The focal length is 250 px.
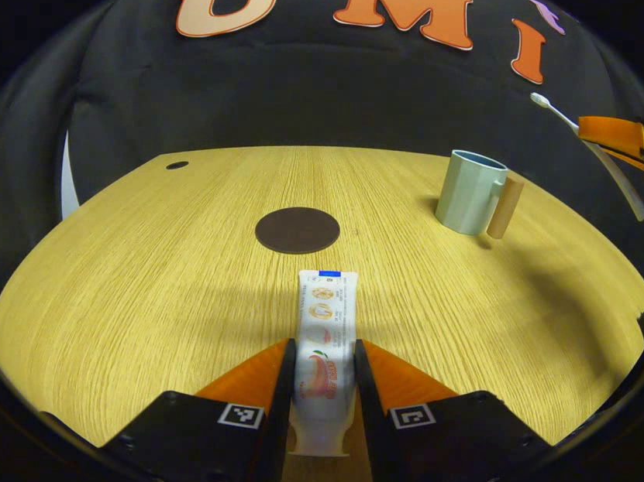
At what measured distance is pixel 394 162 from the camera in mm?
531

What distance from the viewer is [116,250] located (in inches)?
9.06

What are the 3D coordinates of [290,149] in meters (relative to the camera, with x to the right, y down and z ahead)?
(-0.078, -0.253, 0.565)

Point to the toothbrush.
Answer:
[625, 187]

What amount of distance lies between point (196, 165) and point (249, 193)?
230 mm

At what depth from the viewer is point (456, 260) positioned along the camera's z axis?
248mm

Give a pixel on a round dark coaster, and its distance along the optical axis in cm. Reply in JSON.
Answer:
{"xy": [297, 230], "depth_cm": 28.3}

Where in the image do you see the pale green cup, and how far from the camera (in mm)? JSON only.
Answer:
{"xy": [470, 192], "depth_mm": 259}

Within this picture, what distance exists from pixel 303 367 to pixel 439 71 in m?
0.705

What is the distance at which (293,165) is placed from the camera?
1.545 feet

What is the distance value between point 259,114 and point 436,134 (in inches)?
18.24

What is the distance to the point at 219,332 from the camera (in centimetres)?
16.5

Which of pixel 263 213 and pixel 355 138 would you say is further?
pixel 355 138

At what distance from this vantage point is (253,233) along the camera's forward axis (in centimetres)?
27.6

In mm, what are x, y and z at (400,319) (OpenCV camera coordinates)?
(63, 73, 184)

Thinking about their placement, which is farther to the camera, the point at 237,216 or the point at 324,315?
the point at 237,216

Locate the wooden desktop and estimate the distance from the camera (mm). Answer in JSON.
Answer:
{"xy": [153, 278], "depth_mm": 202}

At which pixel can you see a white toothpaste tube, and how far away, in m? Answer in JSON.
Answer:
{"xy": [325, 326], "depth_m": 0.138}

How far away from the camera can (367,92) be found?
1.592ft

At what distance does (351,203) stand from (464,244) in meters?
0.167

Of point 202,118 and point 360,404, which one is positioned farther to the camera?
point 202,118

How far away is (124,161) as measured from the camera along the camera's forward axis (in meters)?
0.490
